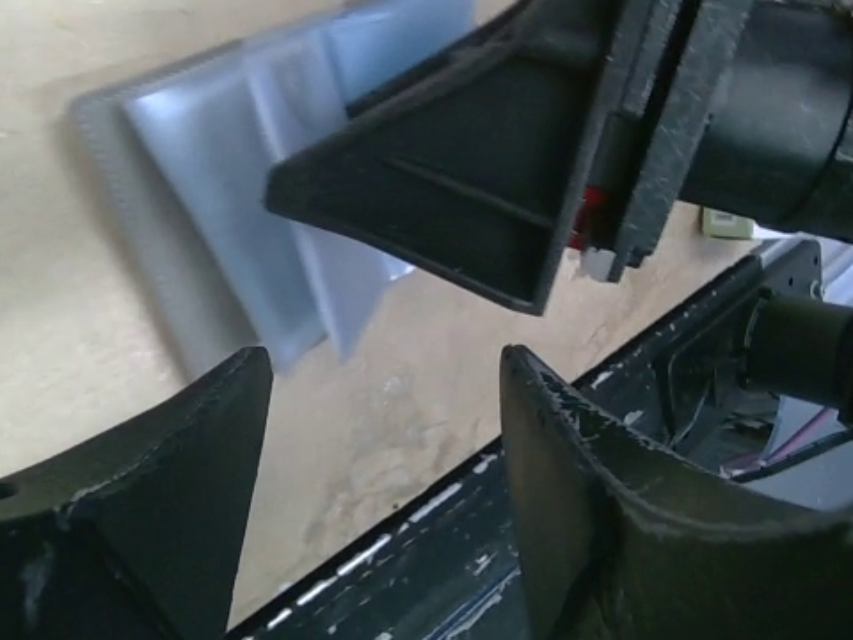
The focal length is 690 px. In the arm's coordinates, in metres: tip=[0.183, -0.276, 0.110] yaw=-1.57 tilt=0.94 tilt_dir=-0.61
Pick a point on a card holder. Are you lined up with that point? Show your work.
Card holder: pixel (226, 205)
Spot straight below the gripper: (204, 295)
Gap right in the image ≈ 0.004 m
Gap up in the image ≈ 0.030 m
Image right, in the arm's axes = (cos(yaw), sin(yaw)) = (cos(-1.57), sin(-1.57)) = (0.001, -1.000)
Image up, in the arm's axes = (-sin(yaw), cos(yaw)) = (1.000, 0.001)
Move = gap right * image right + gap up * image up = 0.004 * (0.001, -1.000) + 0.030 * (1.000, 0.001) = (0.030, -0.004) m
Goal = tip + move = (0.183, -0.276) + (0.030, -0.004) = (0.213, -0.280) m
Distance to move = sqrt(0.030^2 + (-0.004)^2) = 0.030 m
Lined up (within 0.02 m)? 0.030 >= 0.02, so no
